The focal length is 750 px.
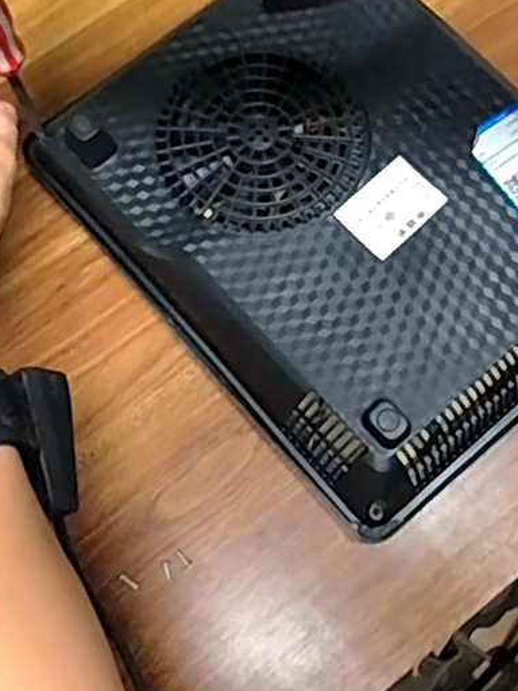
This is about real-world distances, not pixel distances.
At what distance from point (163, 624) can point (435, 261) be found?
0.857ft

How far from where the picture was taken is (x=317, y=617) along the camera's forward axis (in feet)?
1.417

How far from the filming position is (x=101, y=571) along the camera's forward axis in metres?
0.438

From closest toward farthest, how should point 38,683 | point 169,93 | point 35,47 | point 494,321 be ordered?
point 38,683, point 494,321, point 169,93, point 35,47

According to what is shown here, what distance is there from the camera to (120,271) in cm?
49.1

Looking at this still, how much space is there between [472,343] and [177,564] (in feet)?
0.701

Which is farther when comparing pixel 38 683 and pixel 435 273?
pixel 435 273

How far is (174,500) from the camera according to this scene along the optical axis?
452 mm

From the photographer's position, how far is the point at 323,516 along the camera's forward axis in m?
0.446

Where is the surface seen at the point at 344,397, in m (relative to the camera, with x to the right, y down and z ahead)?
(0.048, 0.029, 0.415)

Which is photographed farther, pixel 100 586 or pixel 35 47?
pixel 35 47

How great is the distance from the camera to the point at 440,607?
16.86 inches

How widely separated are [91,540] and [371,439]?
178mm

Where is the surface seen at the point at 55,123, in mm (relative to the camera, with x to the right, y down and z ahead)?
(-124, -135, 475)

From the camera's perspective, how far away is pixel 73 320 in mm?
484

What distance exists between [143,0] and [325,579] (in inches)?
16.14

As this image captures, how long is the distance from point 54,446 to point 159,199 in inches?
7.23

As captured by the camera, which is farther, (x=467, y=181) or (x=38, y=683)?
(x=467, y=181)

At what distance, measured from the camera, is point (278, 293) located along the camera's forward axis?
17.01 inches

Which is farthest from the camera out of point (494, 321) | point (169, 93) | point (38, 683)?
point (169, 93)

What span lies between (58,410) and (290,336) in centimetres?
13.7

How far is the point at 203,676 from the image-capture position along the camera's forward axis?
0.421 meters

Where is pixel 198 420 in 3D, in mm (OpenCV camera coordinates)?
(-37, 46, 464)
